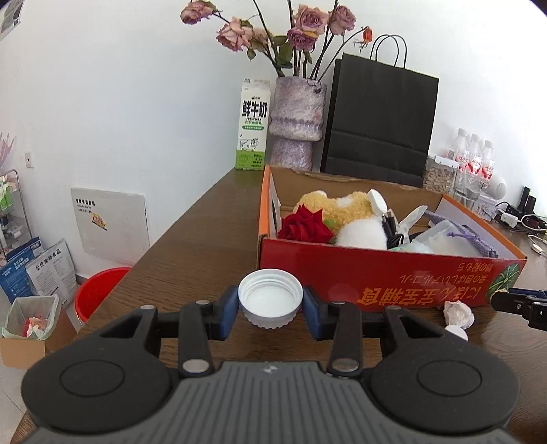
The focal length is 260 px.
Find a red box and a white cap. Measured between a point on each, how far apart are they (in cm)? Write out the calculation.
Red box: pixel (376, 273), depth ≈ 18.7 cm
White cap: pixel (269, 302), depth ≈ 13.7 cm
Difference across the image ≈ 8.3 cm
Depth difference = 18.7 − 13.7 = 5.0 cm
Straight-line distance = √(difference across the image² + depth difference²) = √(8.3² + 5.0²) = 9.7 cm
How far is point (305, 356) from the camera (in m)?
0.171
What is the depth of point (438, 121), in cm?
58.1
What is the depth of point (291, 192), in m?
0.396
